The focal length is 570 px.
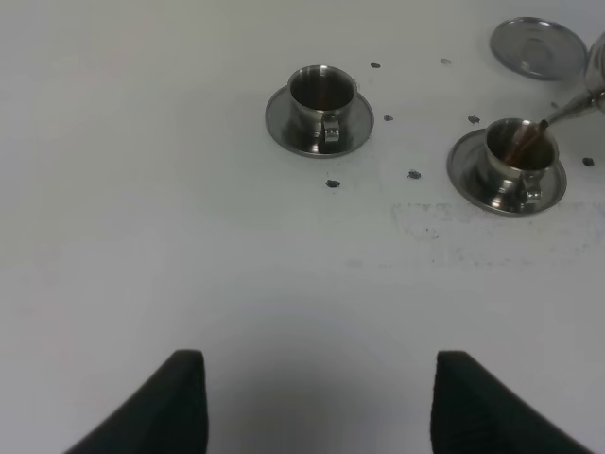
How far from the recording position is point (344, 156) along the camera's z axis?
50.7 cm

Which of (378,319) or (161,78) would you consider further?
(161,78)

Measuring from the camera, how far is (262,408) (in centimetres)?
36.9

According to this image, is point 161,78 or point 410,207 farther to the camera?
point 161,78

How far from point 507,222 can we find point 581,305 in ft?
0.281

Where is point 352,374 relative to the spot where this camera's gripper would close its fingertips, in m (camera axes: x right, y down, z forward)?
(0.026, 0.066, 0.262)

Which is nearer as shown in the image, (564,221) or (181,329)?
(181,329)

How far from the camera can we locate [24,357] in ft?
1.242

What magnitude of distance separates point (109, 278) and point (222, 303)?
8.5 centimetres

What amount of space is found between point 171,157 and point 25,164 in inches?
4.62

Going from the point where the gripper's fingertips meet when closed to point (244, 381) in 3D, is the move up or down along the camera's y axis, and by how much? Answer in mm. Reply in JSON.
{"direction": "down", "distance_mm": 69}

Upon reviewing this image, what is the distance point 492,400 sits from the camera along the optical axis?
0.321ft

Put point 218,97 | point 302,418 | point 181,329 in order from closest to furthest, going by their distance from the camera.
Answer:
point 302,418, point 181,329, point 218,97

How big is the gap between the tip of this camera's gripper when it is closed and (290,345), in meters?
0.277

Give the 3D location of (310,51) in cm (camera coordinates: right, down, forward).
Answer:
(0.3, -18.4, 59.2)

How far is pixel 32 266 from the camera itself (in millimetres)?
421

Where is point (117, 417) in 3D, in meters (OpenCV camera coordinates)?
(-0.030, 0.030, 0.091)

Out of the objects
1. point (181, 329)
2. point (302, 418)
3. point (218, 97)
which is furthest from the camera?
point (218, 97)

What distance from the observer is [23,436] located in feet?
1.142

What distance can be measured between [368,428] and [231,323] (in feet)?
0.383

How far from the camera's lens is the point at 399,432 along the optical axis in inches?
14.35

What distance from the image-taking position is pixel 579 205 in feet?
1.597

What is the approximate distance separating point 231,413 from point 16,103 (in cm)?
35.0

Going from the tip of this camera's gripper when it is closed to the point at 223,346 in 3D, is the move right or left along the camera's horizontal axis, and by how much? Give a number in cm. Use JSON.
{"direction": "left", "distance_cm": 6.1}

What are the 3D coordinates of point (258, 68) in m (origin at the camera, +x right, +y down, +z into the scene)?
(-0.049, -0.161, 0.571)

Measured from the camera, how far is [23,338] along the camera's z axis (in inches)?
15.24

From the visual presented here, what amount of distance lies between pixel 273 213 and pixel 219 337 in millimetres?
116
